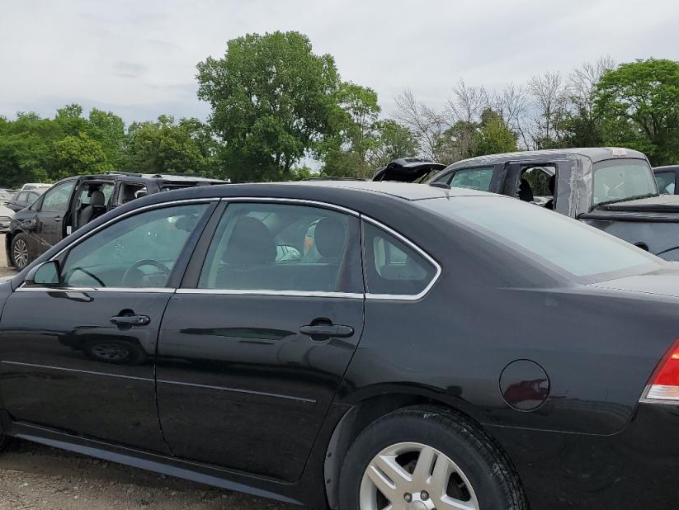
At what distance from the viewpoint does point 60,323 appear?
372cm

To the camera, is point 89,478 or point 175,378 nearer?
point 175,378

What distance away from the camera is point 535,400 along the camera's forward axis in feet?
8.12

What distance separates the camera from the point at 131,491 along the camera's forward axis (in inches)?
153

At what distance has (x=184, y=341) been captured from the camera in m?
3.26

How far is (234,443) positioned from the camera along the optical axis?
3.17 meters

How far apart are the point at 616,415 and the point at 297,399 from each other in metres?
1.17

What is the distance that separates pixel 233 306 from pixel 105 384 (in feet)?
2.67

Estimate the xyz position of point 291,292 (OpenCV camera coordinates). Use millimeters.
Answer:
(-191, 151, 3093)

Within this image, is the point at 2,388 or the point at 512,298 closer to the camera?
the point at 512,298

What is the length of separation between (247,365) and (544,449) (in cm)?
120

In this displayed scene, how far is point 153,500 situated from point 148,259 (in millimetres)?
1180

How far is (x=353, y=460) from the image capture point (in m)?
2.82

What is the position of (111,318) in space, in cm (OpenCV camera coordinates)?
(-104, 29, 353)

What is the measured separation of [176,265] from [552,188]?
4832mm

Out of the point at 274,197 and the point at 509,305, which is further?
the point at 274,197

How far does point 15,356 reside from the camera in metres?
3.88

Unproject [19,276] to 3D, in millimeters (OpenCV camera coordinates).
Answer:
(-1671, 111, 4053)

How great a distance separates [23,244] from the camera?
13.0 m

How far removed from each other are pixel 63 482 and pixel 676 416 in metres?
3.05

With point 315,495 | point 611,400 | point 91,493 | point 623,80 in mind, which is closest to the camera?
point 611,400

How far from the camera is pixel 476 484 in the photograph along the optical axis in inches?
101

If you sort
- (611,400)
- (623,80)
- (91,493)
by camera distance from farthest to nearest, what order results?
(623,80), (91,493), (611,400)
